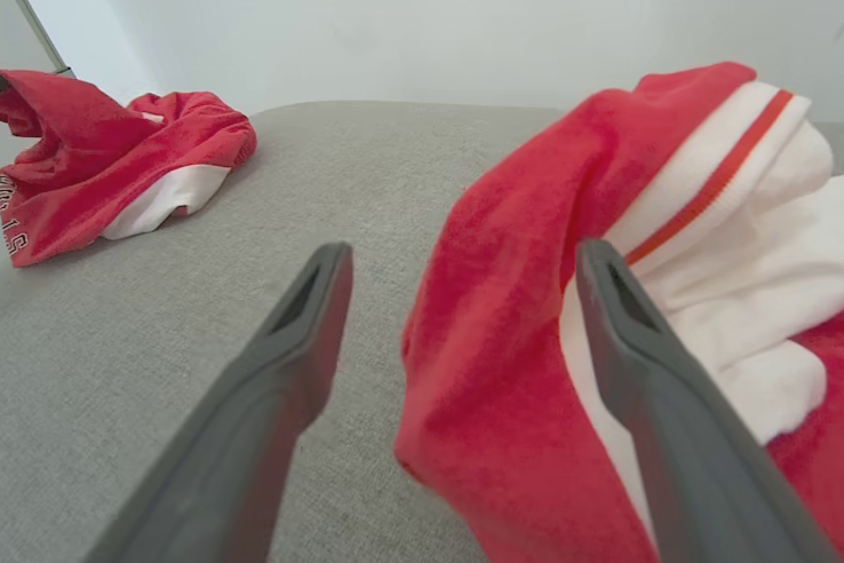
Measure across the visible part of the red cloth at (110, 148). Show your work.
True size: about 17.9 cm
Edges: (0, 169), (249, 122)
Size in pixels = sqrt((249 - 0)^2 + (169 - 122)^2) = 253 px
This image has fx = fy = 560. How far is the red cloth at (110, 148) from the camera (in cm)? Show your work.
Distance = focal length * true size / size in pixels = 560 * 17.9 / 253 = 39.6 cm
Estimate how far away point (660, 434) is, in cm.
7.3
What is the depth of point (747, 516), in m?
0.061
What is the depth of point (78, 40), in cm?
97.2
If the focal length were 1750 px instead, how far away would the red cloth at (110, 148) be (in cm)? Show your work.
Distance = focal length * true size / size in pixels = 1750 * 17.9 / 253 = 123.8 cm
